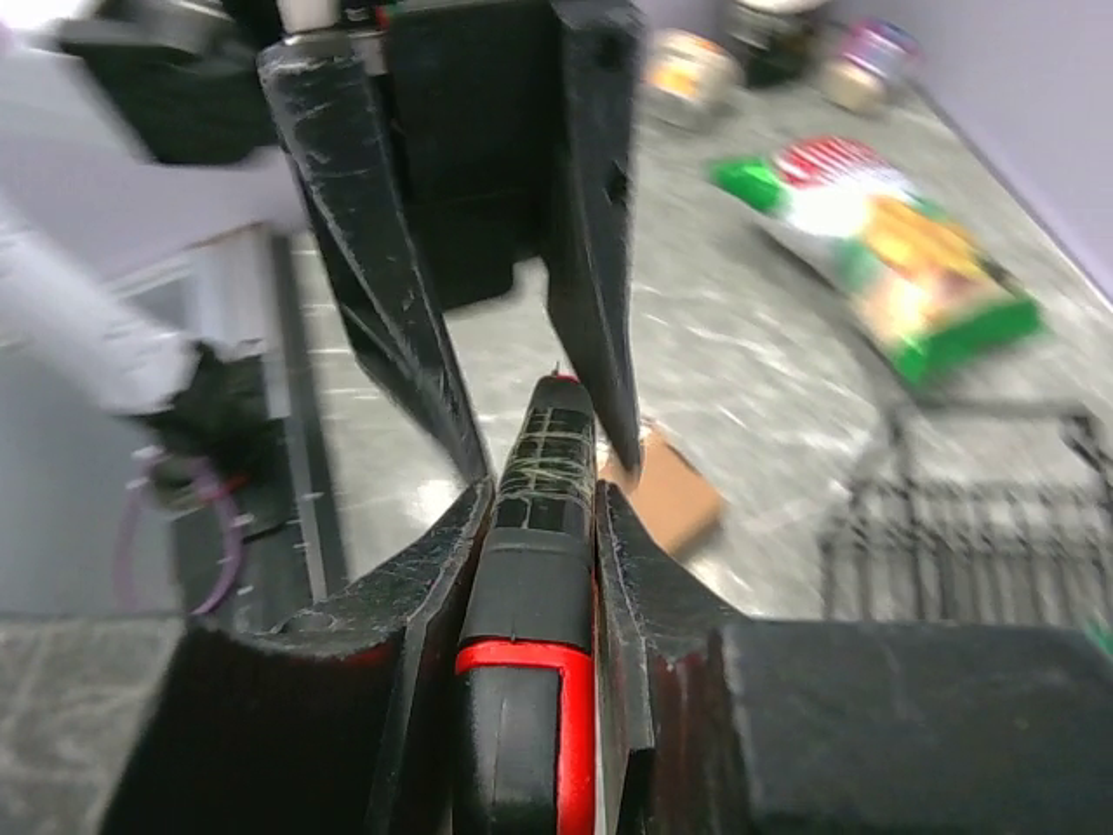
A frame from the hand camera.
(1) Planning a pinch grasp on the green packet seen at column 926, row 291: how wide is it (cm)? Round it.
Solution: Somewhere near 10 cm.
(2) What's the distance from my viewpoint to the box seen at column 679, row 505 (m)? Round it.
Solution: 0.52 m, roughly.
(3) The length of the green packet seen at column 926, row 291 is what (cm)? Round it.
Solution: Roughly 24 cm.
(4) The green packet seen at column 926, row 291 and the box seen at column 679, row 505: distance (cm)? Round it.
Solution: Just about 25 cm.
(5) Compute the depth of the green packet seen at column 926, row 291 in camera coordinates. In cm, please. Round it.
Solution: It's 52 cm away.
